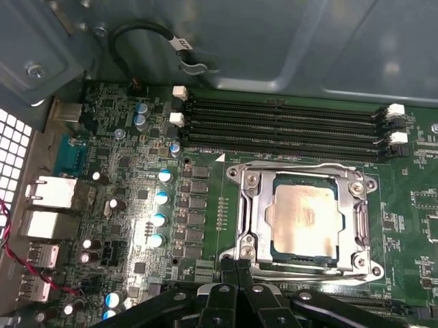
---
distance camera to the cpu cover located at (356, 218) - 17 cm.
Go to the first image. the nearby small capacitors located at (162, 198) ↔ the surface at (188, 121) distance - 5 cm.
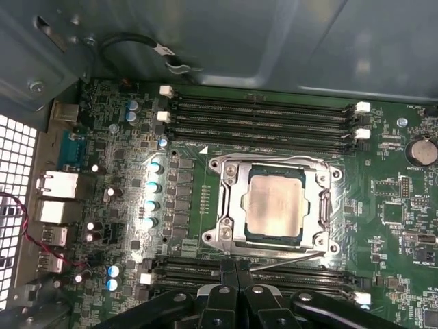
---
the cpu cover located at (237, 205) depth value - 20 cm.
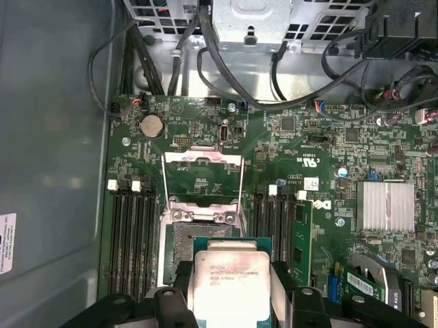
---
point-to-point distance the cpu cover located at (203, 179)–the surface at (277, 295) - 13 cm.
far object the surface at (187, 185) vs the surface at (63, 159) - The surface at (187, 185).
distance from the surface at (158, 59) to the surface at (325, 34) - 16 cm.
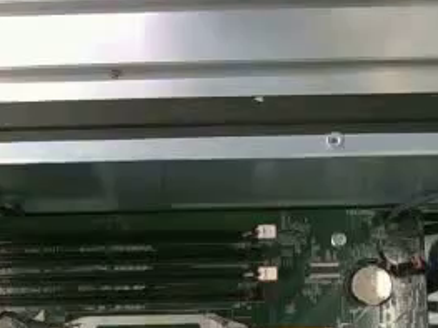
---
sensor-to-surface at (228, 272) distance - 34 cm.
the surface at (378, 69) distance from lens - 39 cm.
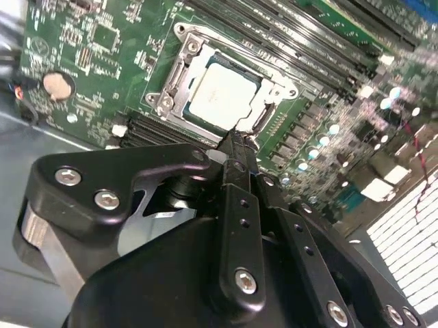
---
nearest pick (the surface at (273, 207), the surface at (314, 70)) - The surface at (273, 207).
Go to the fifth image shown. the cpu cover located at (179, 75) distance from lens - 20 cm.
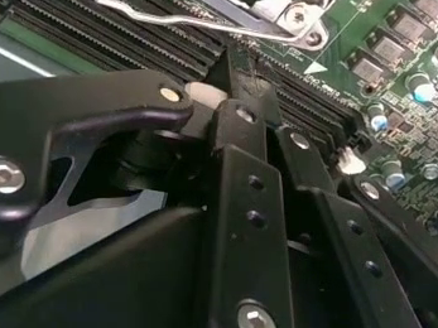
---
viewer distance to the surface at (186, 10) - 17 cm.
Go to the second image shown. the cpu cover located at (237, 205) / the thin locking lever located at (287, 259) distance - 5 cm.
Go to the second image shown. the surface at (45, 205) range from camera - 18 cm.
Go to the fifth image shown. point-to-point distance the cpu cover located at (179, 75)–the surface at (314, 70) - 10 cm.
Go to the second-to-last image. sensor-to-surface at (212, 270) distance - 7 cm.
